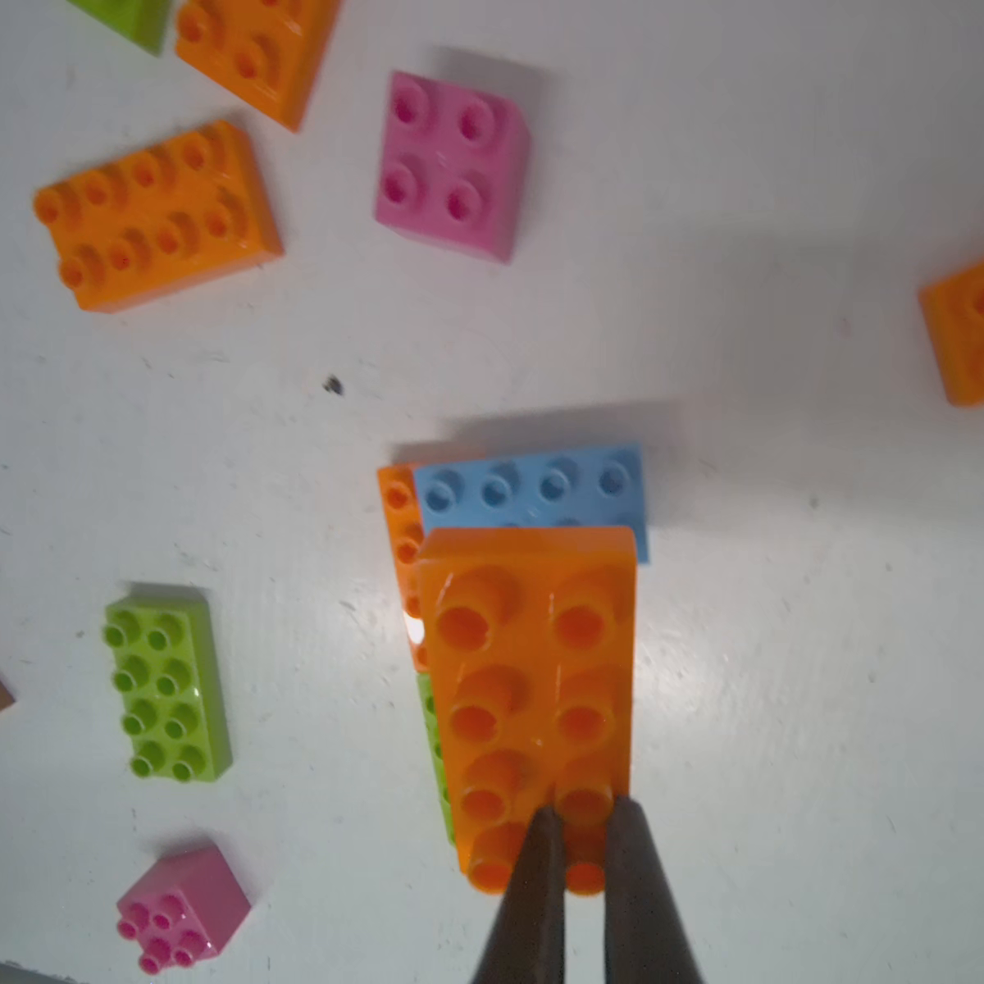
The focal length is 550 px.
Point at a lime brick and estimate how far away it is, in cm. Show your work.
Position in the image: (159, 630)
Edges: (152, 598), (180, 781)
Apparent size = sqrt((180 - 152)**2 + (781 - 598)**2) = 185 px
True size ~ 5.2 cm
Depth = focal length * true size / apparent size = 550 * 5.2 / 185 = 15.5 cm
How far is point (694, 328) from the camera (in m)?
0.111
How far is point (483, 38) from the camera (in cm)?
10.2
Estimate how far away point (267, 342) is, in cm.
12.5
